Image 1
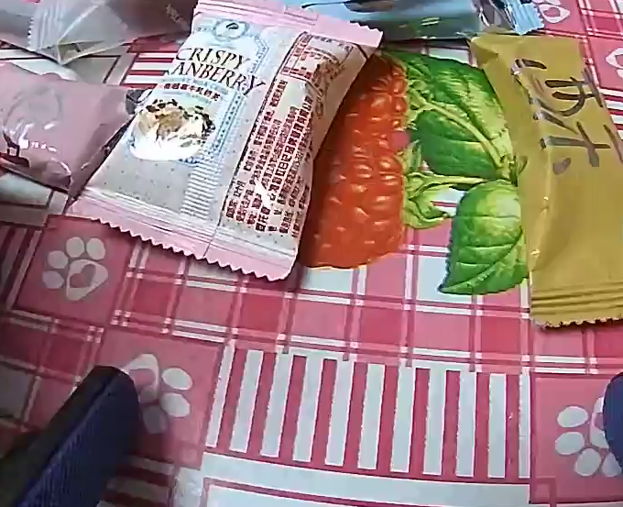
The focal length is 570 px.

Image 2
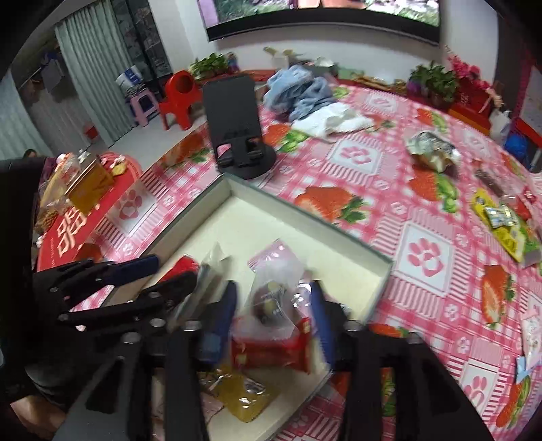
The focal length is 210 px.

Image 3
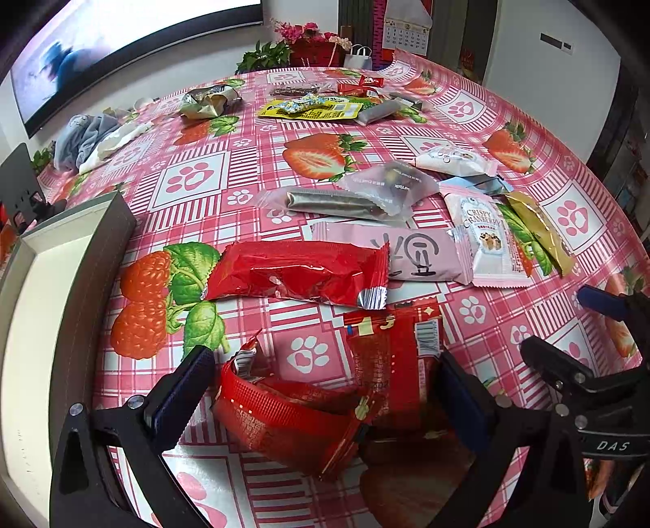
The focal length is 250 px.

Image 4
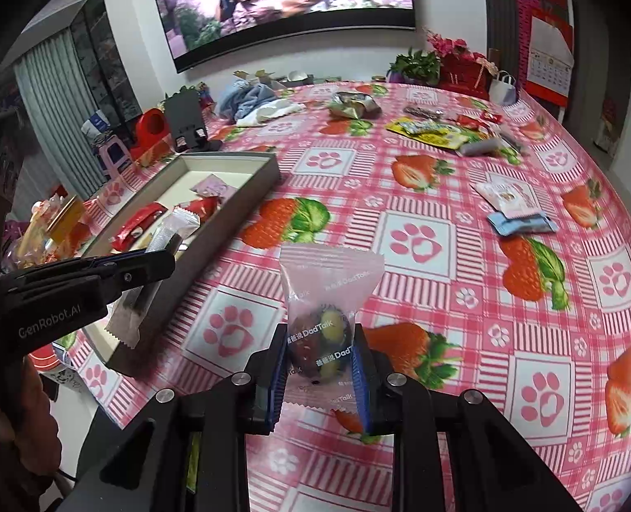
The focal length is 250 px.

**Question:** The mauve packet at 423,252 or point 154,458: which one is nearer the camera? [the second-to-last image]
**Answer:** Point 154,458 is closest.

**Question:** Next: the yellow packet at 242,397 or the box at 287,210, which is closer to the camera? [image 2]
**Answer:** The nearer one is the yellow packet.

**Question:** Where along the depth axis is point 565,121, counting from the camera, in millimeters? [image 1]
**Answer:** It's about 128 mm away.

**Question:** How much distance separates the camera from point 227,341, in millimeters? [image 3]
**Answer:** Close to 116 mm.

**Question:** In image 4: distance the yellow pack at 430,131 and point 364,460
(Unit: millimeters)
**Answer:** I'd say 417 mm.

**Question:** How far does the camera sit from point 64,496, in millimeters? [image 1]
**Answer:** The depth is 82 mm.

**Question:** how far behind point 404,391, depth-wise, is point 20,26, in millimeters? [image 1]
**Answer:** Approximately 58 mm.

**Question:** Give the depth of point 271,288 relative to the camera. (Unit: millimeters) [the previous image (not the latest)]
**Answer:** 120 mm.

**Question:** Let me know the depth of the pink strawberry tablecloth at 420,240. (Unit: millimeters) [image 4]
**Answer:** I'd estimate 213 mm.

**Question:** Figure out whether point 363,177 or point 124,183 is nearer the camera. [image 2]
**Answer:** Going with point 363,177.

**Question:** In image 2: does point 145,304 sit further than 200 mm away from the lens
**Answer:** no

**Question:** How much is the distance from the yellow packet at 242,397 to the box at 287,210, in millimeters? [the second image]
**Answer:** About 177 mm apart.

